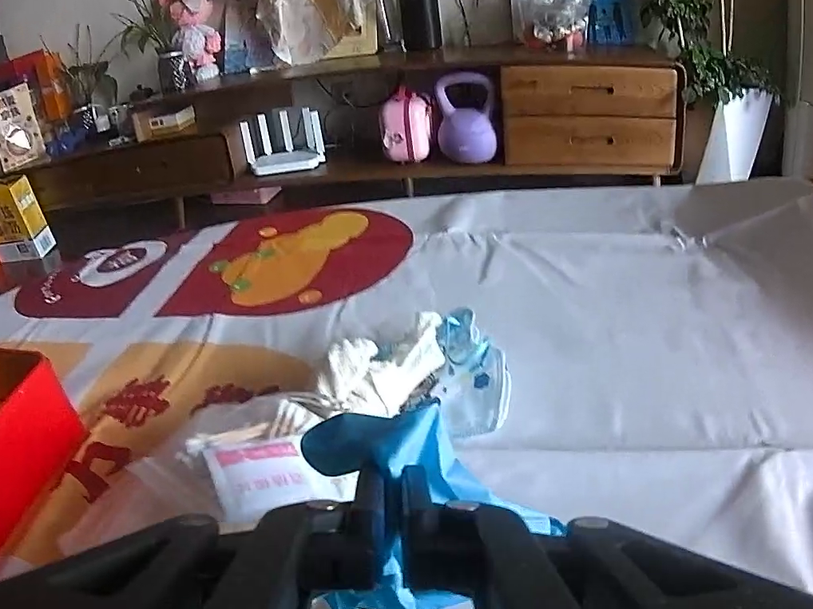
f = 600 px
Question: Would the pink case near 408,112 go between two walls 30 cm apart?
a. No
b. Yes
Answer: b. Yes

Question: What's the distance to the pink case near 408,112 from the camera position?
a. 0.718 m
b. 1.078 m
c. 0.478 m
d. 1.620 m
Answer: d. 1.620 m

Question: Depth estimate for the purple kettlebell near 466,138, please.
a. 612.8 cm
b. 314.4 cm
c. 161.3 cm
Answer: c. 161.3 cm

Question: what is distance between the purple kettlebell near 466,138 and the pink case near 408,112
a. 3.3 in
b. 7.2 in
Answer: b. 7.2 in

